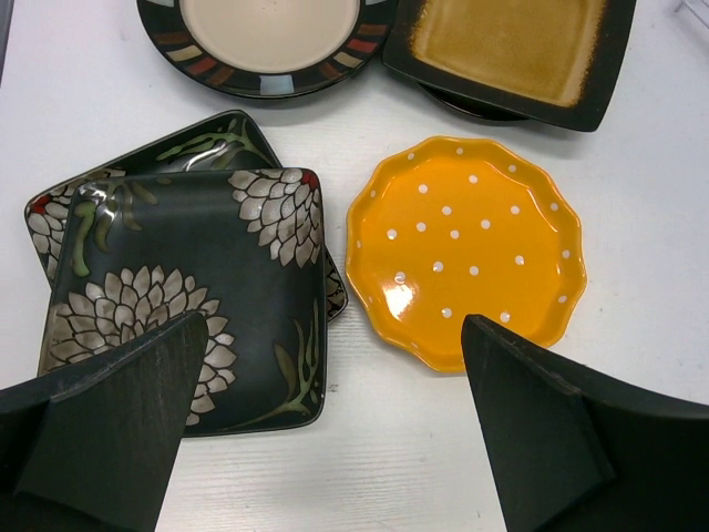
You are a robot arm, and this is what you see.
Q: For the log: distance between the round striped-rim plate located at 271,33 and the orange dotted plate located at 465,249? I need it in centimetres. Reply in plain English.
A: It comes to 25.2 centimeters.
Q: what's the real distance the spot at 582,157 to the spot at 68,261
I need it in centimetres. Reply in plain English.
A: ~43.3 centimeters
Q: How far from the camera would you say the orange dotted plate located at 465,249 is? I need it in centimetres. Reply in plain English.
A: I'd say 35.3 centimeters.
